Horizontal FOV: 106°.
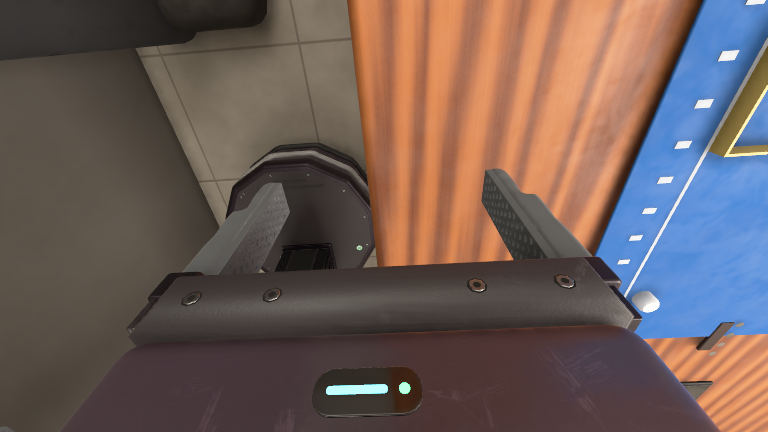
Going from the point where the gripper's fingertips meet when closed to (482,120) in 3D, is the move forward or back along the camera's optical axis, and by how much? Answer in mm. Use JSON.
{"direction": "forward", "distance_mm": 155}

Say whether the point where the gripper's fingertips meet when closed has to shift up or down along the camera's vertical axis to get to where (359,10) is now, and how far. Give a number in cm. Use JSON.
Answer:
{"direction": "up", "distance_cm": 17.4}

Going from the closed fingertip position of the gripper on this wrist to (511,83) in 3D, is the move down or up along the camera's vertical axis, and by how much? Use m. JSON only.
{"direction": "up", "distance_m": 0.122}

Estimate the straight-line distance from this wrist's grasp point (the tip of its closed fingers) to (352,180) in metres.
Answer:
0.763

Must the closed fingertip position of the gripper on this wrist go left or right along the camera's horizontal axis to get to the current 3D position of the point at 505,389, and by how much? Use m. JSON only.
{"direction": "right", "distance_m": 0.021}

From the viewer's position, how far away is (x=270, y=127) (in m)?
1.061

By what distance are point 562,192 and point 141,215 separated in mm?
1123

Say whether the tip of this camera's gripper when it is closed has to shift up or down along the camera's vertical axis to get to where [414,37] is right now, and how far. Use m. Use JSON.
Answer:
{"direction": "up", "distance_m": 0.156}

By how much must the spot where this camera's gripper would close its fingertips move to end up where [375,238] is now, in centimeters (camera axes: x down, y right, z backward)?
(4.6, -1.2, -25.3)

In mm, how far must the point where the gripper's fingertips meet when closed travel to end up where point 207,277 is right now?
101

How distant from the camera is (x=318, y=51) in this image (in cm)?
92.8

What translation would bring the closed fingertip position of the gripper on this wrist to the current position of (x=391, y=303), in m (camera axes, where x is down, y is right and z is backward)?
(0.034, 0.002, 0.096)

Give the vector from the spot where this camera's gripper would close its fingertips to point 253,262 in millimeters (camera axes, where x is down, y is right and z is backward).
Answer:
(33, -55, 40)

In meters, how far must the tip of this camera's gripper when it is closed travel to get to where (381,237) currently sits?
0.248

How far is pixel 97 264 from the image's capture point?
768 millimetres

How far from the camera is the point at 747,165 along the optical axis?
333mm

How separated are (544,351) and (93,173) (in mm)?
1084

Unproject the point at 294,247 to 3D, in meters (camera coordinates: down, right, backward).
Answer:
(0.111, -0.316, -1.026)

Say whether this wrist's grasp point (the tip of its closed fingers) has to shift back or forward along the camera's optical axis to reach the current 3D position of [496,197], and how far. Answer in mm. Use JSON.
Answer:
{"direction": "back", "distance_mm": 25}

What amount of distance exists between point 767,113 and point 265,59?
1086 millimetres
